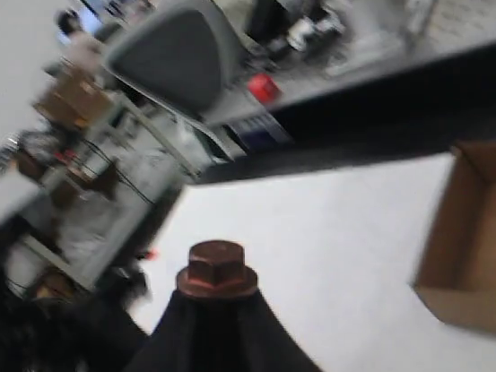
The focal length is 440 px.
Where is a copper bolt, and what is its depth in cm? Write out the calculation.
Position in the image: (216, 267)
Edges: (217, 240), (217, 298)
Size in the image = 298 - 240 = 58 px
True size ~ 1.3 cm
Distance = focal length * true size / size in the image = 440 * 1.3 / 58 = 9.9 cm
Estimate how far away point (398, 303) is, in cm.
33.2
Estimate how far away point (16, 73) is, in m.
2.470
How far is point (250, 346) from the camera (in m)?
0.085
